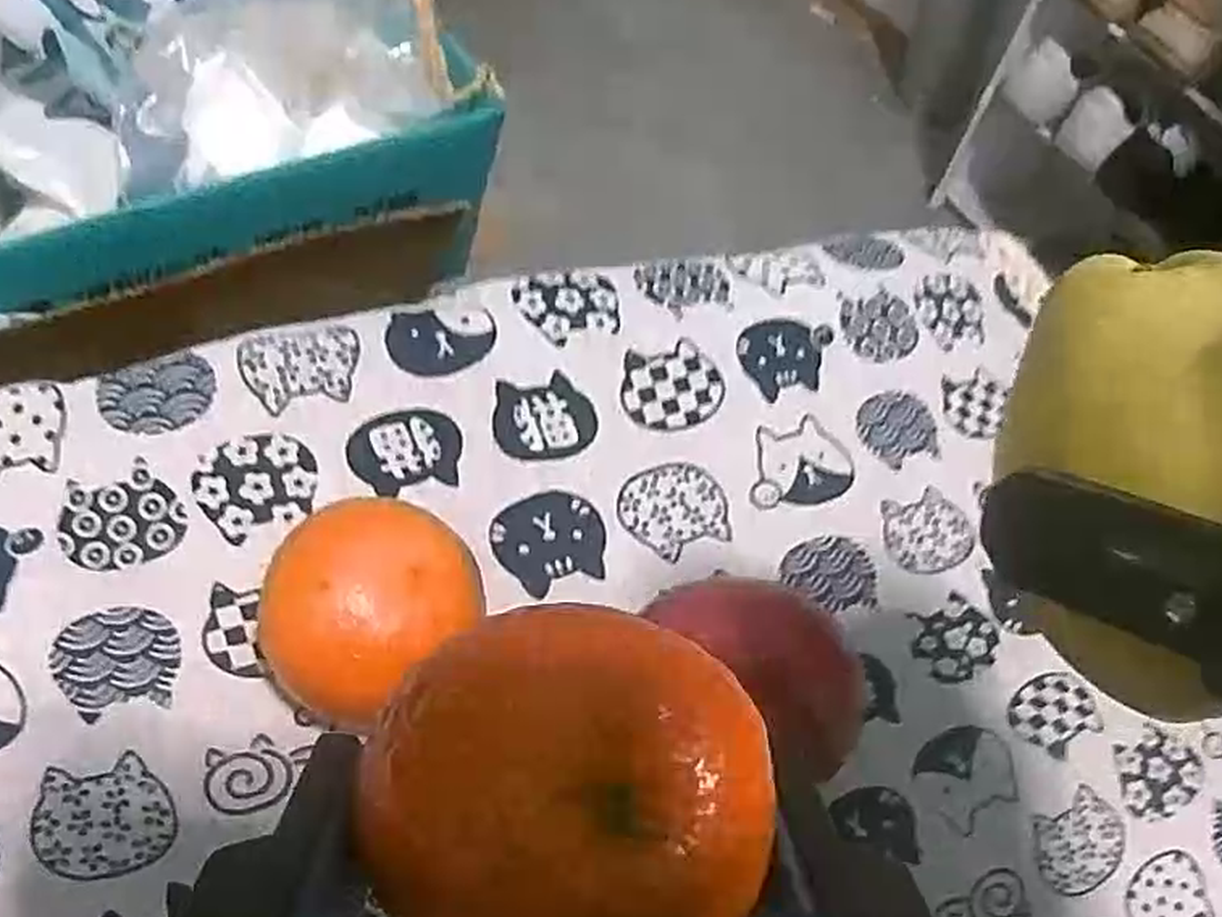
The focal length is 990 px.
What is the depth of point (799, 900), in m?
0.09
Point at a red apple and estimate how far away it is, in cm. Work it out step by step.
Location: (783, 649)
Opposite edges: (703, 581), (857, 738)
Size in pixels = sqrt((857 - 703)**2 + (738 - 581)**2) = 220 px
Physical size ~ 6.3 cm
Depth = focal length * physical size / size in pixels = 990 * 6.3 / 220 = 28.4 cm
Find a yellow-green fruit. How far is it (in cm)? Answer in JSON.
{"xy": [1179, 386], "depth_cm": 12.5}
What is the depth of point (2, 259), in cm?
37.6
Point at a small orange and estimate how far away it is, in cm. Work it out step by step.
Location: (372, 583)
Opposite edges: (276, 680), (442, 522)
Size in pixels = sqrt((442 - 276)**2 + (680 - 522)**2) = 229 px
Physical size ~ 6.2 cm
Depth = focal length * physical size / size in pixels = 990 * 6.2 / 229 = 26.8 cm
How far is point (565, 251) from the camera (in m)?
1.00
